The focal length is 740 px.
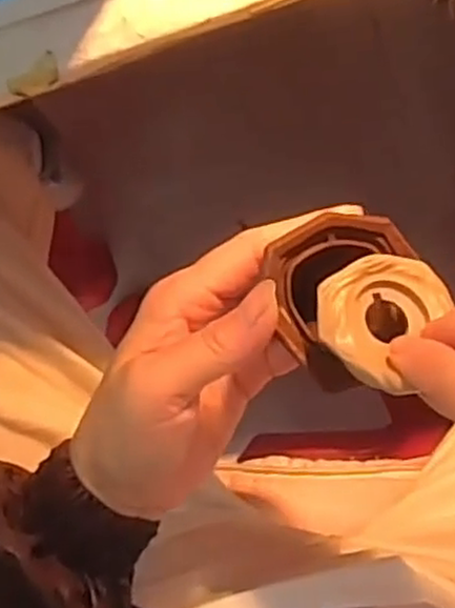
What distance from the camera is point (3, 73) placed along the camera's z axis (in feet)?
0.807

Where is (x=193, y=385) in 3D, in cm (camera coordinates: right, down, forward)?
(-1.2, 2.7, 26.7)

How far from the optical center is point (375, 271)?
262mm

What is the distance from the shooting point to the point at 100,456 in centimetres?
28.1

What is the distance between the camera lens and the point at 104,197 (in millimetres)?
925

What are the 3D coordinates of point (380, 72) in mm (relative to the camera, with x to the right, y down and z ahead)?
(203, -306, 942)

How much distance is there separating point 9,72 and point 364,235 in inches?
5.64

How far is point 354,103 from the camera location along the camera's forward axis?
94.9 cm

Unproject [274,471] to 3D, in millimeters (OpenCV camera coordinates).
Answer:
(31, 105, 503)

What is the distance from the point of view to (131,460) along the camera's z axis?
28.0cm

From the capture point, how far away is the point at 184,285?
0.292 metres

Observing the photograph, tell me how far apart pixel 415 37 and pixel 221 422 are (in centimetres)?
76.1

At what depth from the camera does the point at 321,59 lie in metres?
0.921

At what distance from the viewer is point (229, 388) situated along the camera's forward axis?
12.54 inches
